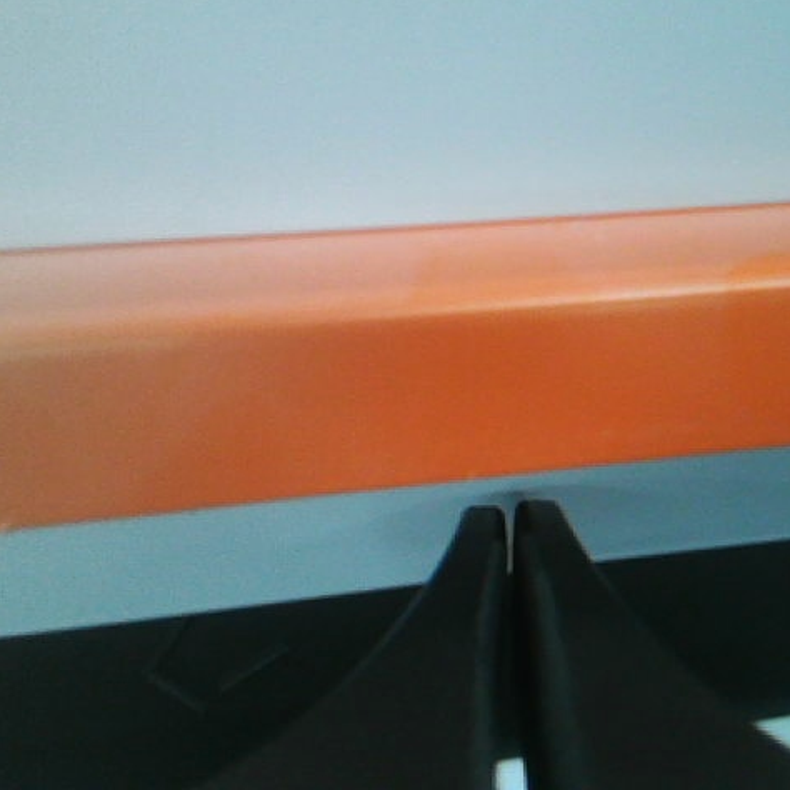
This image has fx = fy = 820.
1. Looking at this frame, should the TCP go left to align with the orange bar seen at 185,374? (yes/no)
yes
